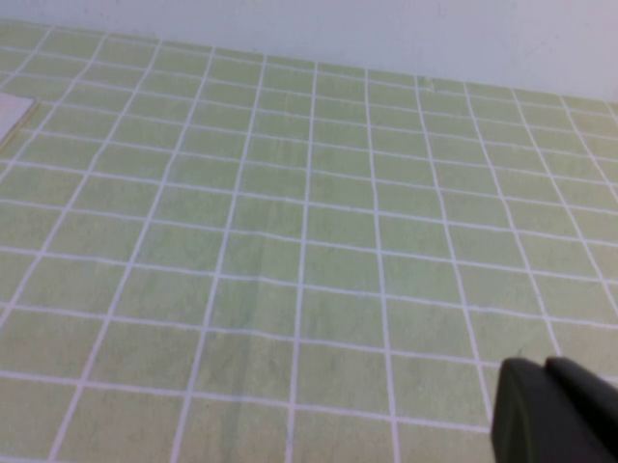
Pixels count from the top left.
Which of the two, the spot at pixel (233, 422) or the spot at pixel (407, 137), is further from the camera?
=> The spot at pixel (407, 137), by depth.
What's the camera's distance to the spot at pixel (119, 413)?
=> Around 25.9 cm.
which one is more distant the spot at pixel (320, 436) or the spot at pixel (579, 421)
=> That's the spot at pixel (320, 436).
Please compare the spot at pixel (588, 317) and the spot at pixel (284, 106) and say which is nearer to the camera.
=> Should be the spot at pixel (588, 317).
